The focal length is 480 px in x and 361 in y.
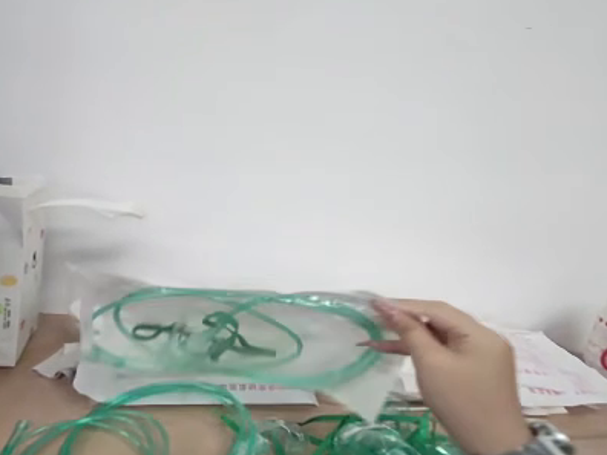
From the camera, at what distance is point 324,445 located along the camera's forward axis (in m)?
0.431

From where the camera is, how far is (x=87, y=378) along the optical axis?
0.481 meters

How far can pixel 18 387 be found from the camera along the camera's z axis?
1.616ft

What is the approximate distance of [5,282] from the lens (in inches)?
19.18

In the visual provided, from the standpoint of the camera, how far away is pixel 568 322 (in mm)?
715

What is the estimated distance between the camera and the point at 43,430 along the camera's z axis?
417mm

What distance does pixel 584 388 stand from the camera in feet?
1.851

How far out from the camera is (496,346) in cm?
30.2
